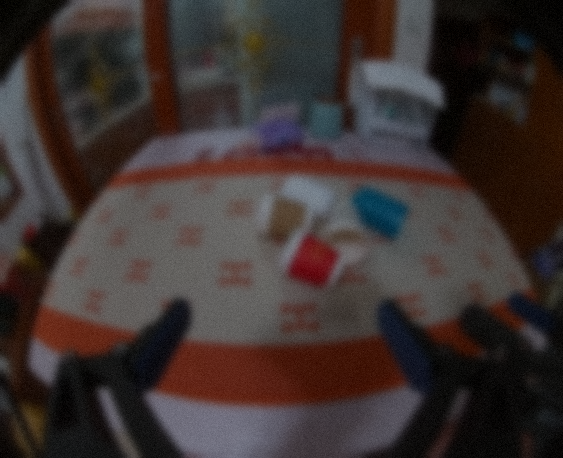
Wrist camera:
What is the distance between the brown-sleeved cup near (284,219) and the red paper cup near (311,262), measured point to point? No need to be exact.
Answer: ~9 cm
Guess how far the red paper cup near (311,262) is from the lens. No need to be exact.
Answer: ~28 cm
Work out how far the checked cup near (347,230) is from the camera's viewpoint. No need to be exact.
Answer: ~30 cm
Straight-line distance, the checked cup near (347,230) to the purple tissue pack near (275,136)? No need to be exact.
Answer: ~41 cm
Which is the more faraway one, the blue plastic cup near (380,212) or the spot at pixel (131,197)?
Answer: the spot at pixel (131,197)
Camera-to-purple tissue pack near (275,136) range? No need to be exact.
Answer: ~59 cm
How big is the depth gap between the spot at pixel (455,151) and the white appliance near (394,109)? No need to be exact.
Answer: ~111 cm
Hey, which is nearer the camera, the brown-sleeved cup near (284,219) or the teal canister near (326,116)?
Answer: the brown-sleeved cup
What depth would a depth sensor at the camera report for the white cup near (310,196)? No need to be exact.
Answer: ~38 cm
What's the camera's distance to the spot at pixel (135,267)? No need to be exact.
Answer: ~32 cm
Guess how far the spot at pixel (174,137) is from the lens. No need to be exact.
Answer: ~72 cm
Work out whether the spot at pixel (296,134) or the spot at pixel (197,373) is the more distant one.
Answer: the spot at pixel (296,134)
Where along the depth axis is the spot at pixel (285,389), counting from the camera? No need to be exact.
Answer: ~21 cm
